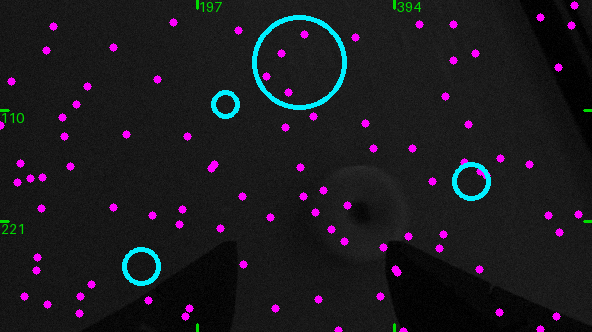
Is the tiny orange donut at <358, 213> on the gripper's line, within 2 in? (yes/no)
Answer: yes
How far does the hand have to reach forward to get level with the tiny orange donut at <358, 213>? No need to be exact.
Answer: 3 in
